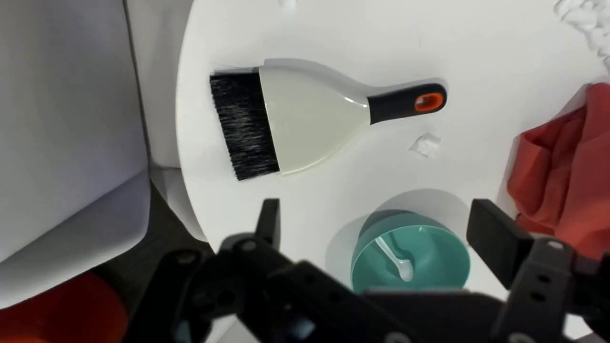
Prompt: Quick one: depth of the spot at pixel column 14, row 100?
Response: about 46.0 cm

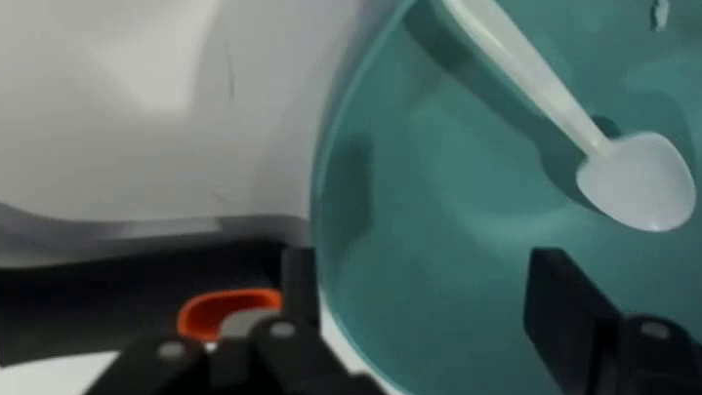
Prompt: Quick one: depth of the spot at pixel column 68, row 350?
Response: about 21.9 cm

